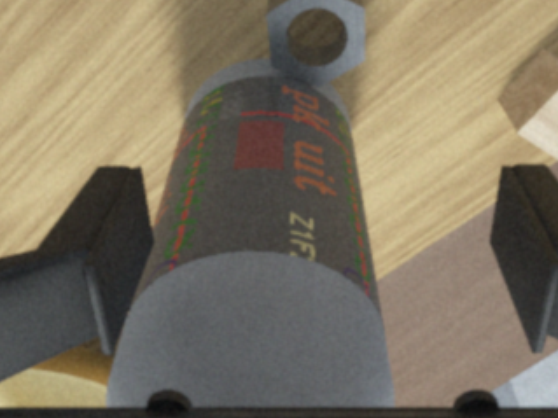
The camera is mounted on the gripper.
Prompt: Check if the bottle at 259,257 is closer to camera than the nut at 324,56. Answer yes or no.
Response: yes

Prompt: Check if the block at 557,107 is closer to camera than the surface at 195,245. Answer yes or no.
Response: no

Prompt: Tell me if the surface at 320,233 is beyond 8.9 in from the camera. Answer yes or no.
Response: no

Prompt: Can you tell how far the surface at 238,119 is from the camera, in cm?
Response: 19.2 cm

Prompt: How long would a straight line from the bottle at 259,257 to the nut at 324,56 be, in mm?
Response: 100 mm

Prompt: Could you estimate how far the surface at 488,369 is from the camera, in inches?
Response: 13.2 in

